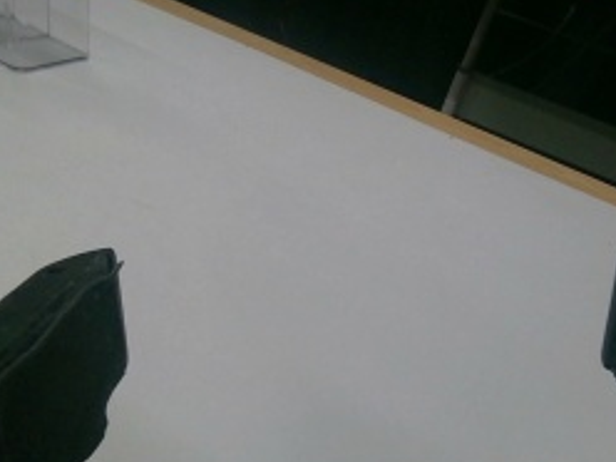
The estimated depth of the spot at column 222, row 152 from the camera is 321 millimeters.
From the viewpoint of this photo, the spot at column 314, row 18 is 1635 millimeters away.
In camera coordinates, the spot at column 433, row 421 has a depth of 198 millimeters.
